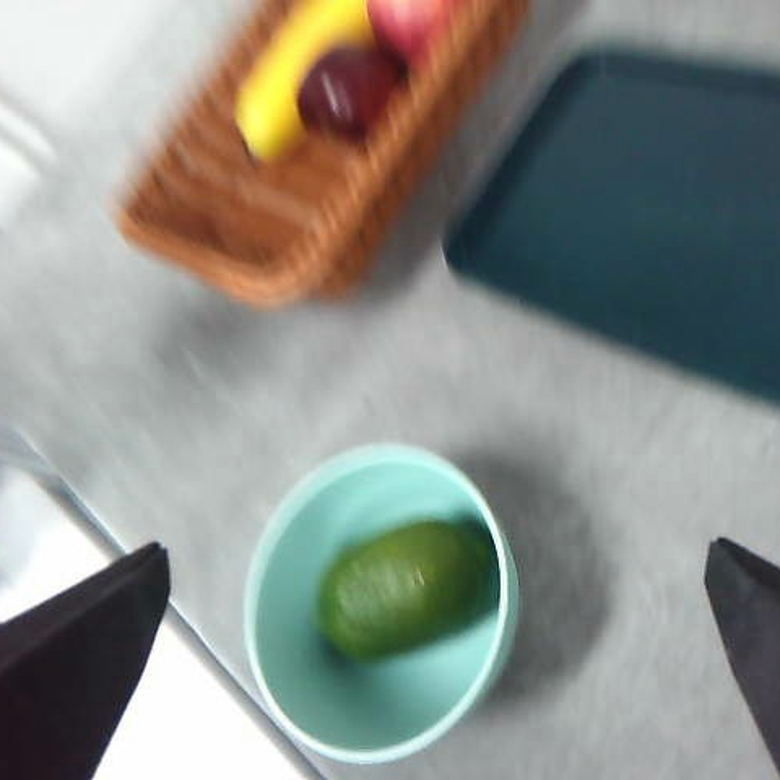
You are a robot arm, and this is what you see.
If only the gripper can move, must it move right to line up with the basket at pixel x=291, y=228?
no
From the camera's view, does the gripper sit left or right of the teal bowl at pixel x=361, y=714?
right
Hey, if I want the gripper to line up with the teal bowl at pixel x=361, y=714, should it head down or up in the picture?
down
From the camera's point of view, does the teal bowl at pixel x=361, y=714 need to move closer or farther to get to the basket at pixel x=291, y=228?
farther
